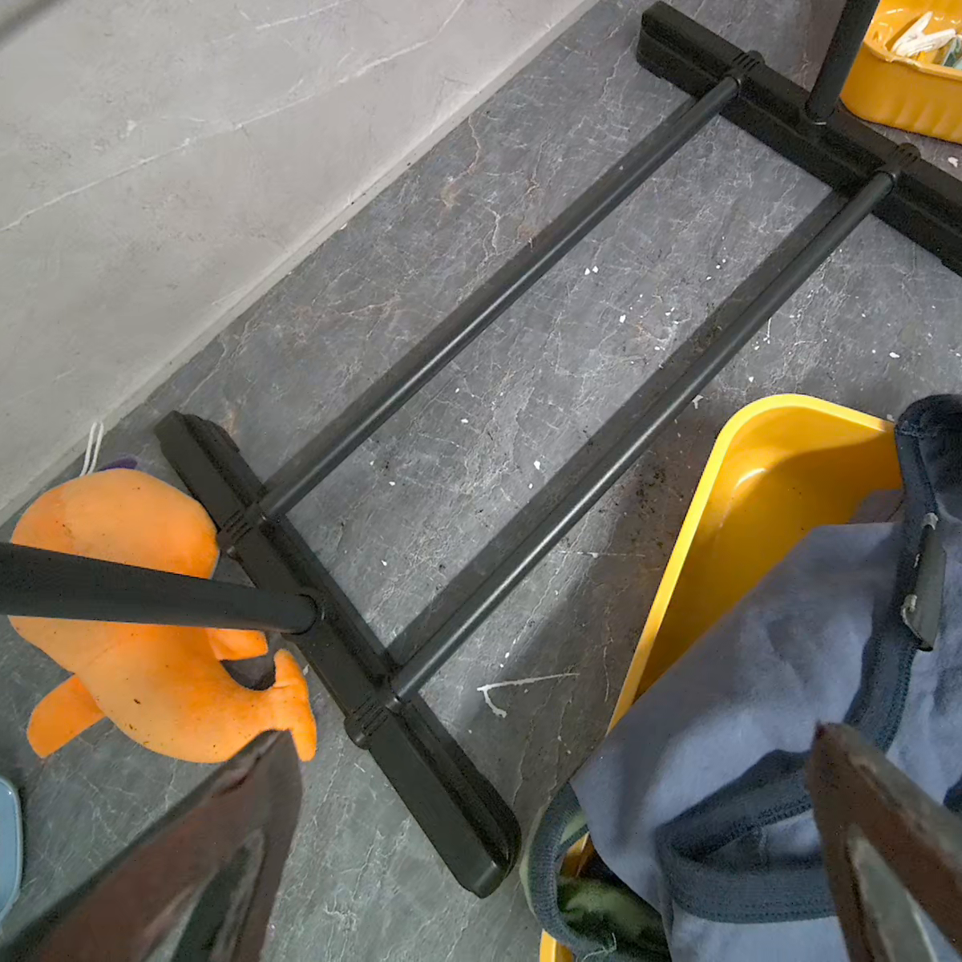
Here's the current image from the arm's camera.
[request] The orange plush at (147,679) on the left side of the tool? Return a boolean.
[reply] true
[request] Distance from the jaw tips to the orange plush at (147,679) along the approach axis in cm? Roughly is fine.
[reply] roughly 18cm
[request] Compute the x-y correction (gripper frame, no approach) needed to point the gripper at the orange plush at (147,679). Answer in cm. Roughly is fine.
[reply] left: 25cm, down: 17cm
